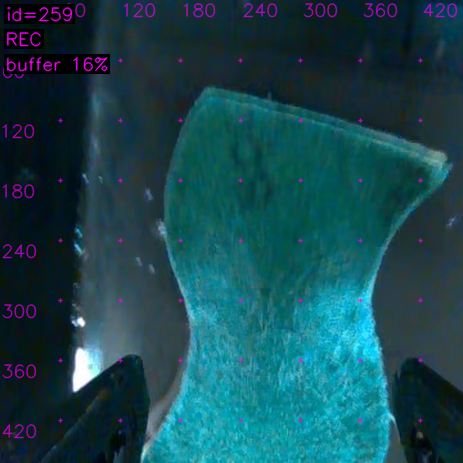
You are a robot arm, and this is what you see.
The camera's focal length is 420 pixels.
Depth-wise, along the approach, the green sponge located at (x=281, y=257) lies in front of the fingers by 2.3 centimeters.
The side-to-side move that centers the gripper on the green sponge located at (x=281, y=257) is 0.4 centimeters right.
